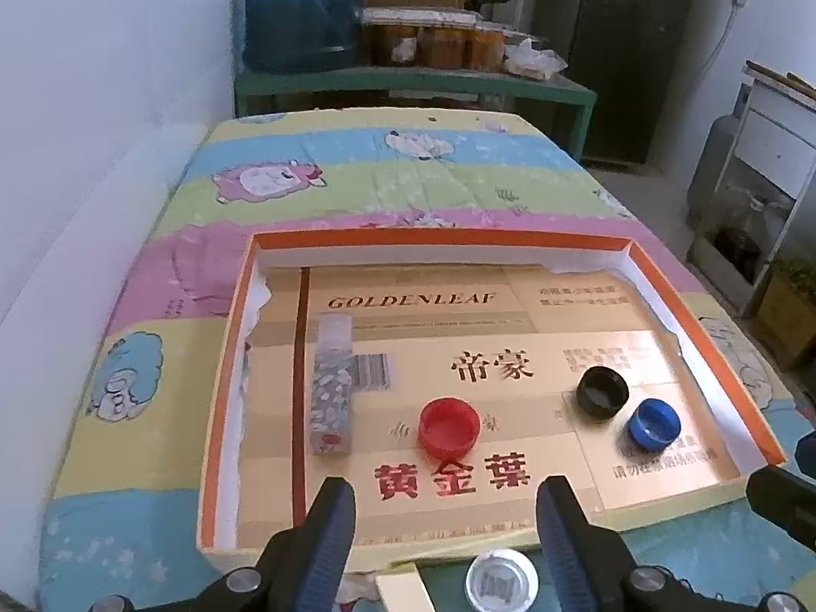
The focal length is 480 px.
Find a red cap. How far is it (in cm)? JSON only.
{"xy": [447, 419], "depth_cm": 24.3}
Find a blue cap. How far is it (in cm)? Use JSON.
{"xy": [654, 426], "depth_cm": 25.9}
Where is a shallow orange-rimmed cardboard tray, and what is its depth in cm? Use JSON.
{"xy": [491, 318], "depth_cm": 31.0}
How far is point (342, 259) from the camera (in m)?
0.33
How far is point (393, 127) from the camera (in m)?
0.59
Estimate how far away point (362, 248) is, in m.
0.33
